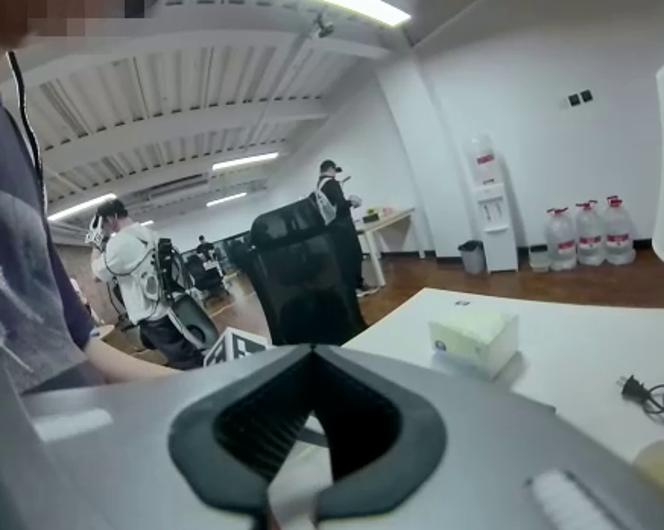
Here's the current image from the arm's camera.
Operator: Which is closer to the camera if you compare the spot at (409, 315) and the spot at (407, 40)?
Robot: the spot at (409, 315)
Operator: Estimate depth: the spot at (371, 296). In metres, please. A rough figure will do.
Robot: 2.6 meters
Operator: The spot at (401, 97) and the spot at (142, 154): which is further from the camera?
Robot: the spot at (142, 154)
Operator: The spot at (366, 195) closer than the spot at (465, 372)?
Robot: nope
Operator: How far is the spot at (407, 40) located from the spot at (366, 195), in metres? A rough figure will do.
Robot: 2.2 meters
